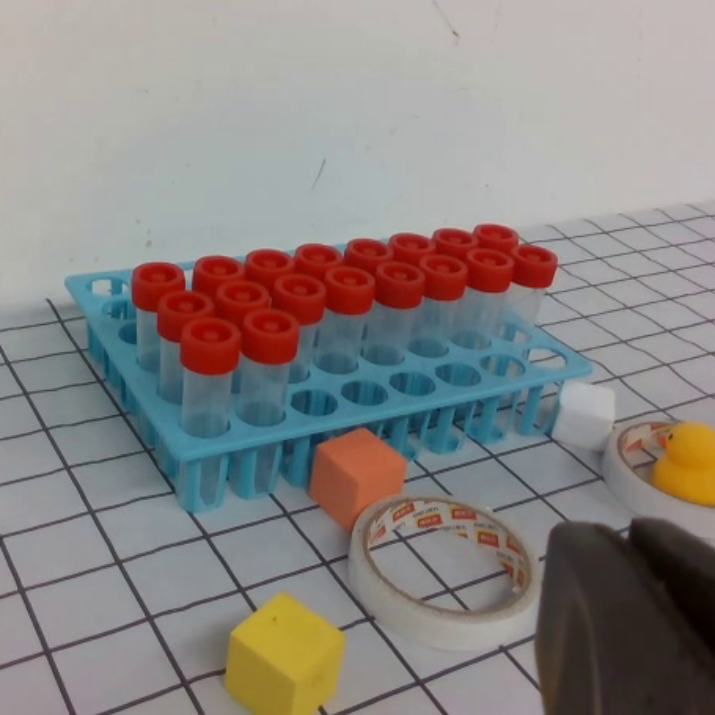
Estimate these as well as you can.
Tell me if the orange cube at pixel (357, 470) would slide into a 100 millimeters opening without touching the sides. Yes.
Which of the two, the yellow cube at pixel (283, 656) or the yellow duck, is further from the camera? The yellow duck.
